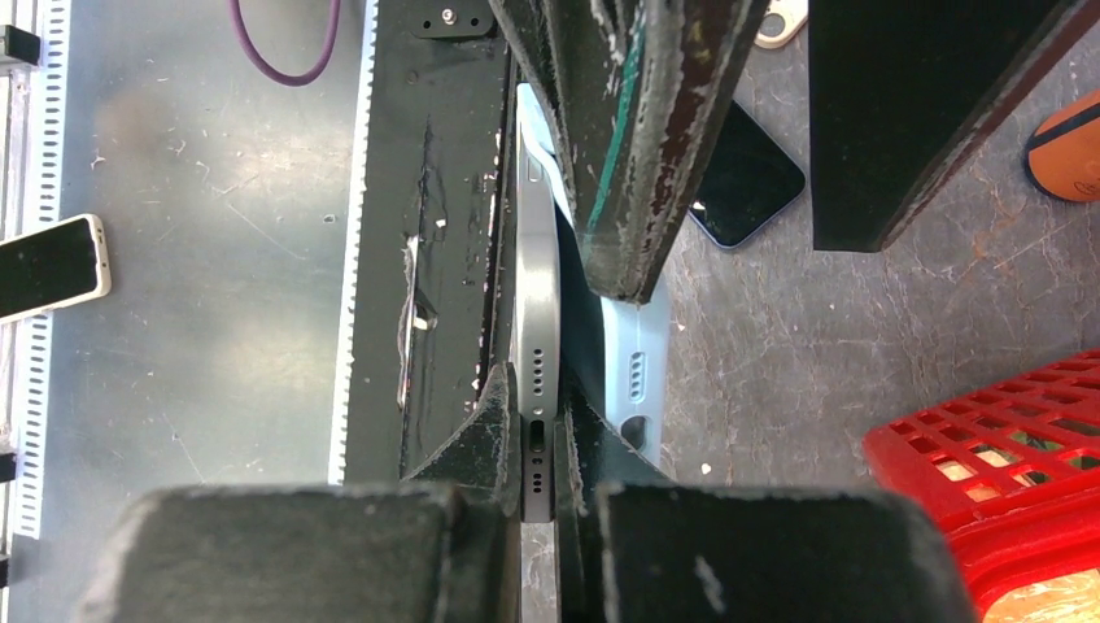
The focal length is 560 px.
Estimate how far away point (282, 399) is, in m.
0.480
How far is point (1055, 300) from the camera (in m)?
0.327
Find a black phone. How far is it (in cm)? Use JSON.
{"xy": [754, 181], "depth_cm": 36.6}
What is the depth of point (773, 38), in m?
0.365
